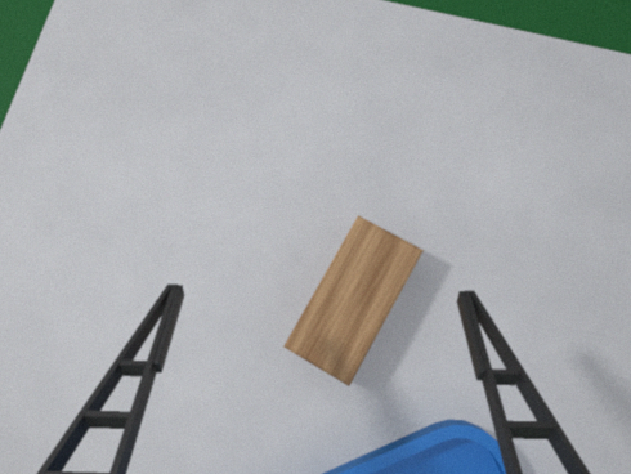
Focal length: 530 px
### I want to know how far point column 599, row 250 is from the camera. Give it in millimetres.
Depth: 224 millimetres.

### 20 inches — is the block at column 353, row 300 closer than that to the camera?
yes

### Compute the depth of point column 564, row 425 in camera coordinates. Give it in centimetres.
Depth: 21.3 centimetres.

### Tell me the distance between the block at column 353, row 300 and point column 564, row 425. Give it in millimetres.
roughly 99 millimetres

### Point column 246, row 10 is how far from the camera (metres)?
Roughly 0.259 metres.

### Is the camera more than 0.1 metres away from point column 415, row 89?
yes

